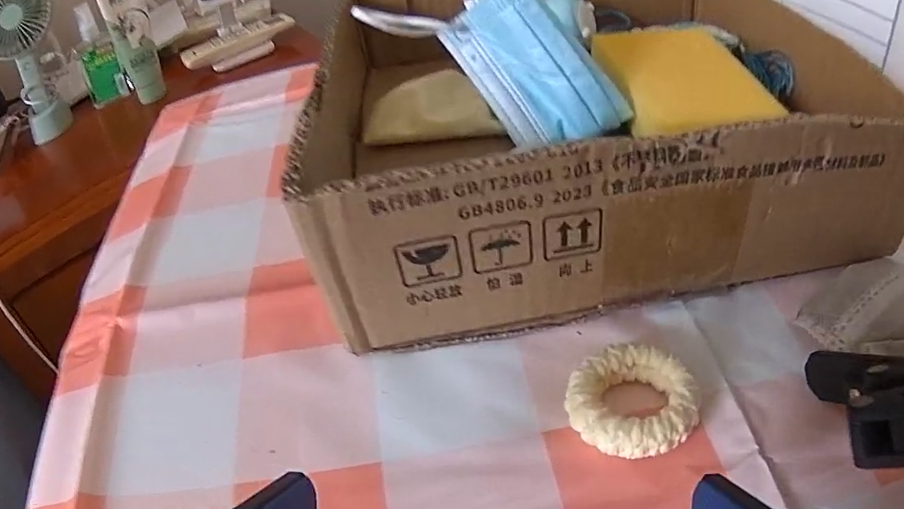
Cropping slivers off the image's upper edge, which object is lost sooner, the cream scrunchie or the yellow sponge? The yellow sponge
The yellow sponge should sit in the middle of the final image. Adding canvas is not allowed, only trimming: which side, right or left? Left
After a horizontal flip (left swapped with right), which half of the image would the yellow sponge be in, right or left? Left
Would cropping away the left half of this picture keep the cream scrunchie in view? Yes
